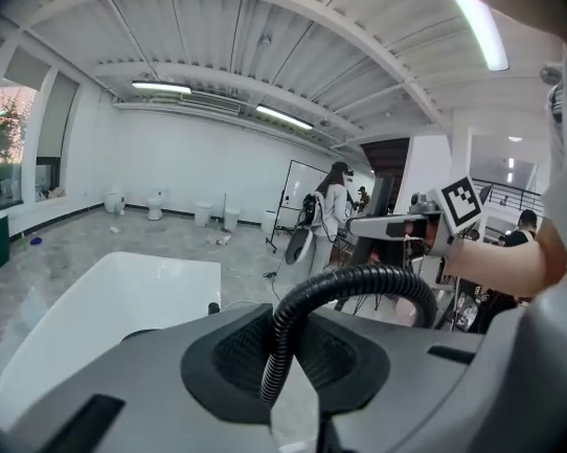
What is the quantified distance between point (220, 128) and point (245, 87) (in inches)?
61.39

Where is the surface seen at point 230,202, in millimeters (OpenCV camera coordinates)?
(-1375, -634, 3970)

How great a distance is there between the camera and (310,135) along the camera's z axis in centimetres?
404.3

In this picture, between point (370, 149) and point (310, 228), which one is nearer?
point (310, 228)

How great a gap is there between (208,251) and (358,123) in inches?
147.30

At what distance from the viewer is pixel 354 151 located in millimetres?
4055

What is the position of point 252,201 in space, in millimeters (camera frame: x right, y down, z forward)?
(-827, -680, 4162)

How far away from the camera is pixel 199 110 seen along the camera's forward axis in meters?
2.74

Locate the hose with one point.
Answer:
(276,348)

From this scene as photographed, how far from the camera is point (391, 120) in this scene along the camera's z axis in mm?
2222

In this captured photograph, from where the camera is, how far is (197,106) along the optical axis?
263.6 cm

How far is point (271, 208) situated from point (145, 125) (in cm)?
391.0

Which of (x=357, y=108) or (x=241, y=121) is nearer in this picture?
(x=357, y=108)

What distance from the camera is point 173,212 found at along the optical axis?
137.92 inches

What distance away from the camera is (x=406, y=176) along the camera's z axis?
2.24m

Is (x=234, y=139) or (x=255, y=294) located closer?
(x=255, y=294)

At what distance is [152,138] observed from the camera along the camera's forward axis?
2.78 m

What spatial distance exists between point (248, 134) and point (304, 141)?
145.6 cm
